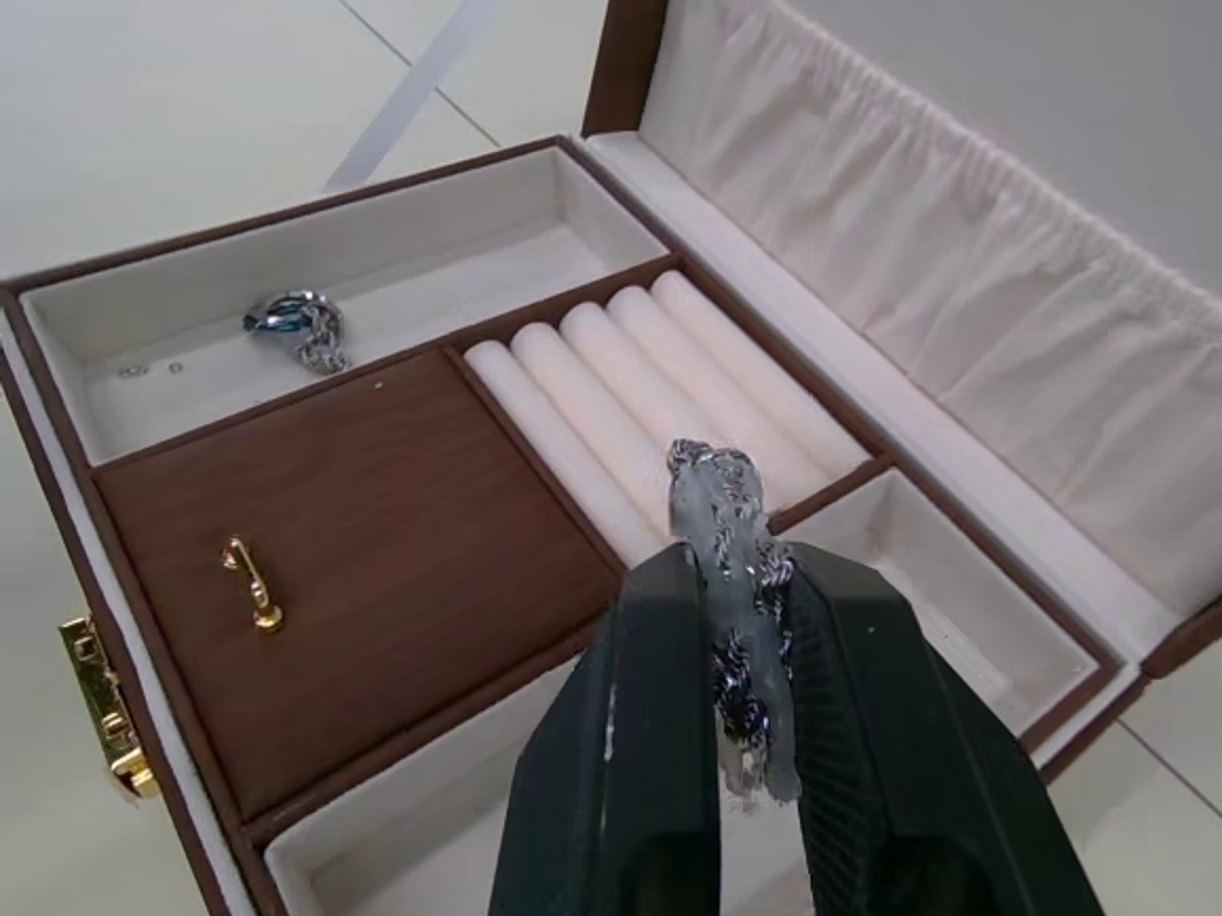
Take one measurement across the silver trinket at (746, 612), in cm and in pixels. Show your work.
Real size: about 4.3 cm
Opposite edges: (712, 445), (785, 803)
Size in the image = sqrt((785 - 712)^2 + (803 - 445)^2) = 365 px
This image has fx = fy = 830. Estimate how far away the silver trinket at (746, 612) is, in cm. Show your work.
Depth = focal length * real size / size in the image = 830 * 4.3 / 365 = 9.8 cm
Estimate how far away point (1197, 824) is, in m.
0.221
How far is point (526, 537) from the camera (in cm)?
16.8
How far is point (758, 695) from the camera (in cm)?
8.8
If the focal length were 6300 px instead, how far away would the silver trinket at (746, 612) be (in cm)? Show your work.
Depth = focal length * real size / size in the image = 6300 * 4.3 / 365 = 74.2 cm
